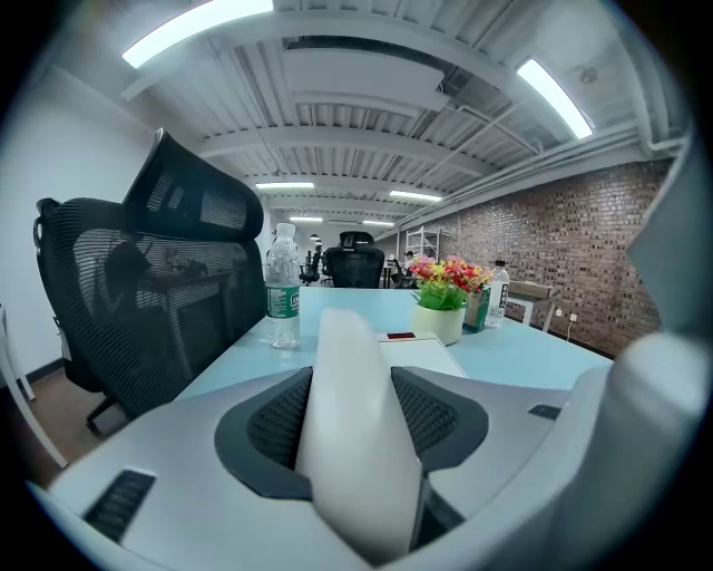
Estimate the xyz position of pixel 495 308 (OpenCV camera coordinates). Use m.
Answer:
(0.393, 0.063, 0.396)

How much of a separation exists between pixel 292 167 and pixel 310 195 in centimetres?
113.7

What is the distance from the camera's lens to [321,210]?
433.1 centimetres

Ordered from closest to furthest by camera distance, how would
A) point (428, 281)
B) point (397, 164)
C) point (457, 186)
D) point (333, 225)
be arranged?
point (428, 281)
point (397, 164)
point (457, 186)
point (333, 225)

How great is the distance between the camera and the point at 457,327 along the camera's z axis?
1.046 ft

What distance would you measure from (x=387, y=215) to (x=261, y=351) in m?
4.837

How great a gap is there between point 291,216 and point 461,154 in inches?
168.82

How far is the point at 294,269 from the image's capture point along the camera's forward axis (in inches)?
11.05

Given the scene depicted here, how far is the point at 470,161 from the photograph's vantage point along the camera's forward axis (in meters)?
2.231

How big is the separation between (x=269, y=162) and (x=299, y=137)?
112.2cm

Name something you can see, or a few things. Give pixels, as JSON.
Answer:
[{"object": "handset", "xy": [348, 345]}]

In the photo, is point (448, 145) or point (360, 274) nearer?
point (360, 274)

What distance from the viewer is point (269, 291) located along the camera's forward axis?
26.9cm

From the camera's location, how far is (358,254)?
122.5 cm

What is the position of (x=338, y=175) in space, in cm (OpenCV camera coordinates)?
(-41.9, -256.4, 347.8)

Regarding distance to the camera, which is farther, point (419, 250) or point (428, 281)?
point (419, 250)

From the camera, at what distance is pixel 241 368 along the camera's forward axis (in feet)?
0.692

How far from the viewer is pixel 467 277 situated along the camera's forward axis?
28.3cm
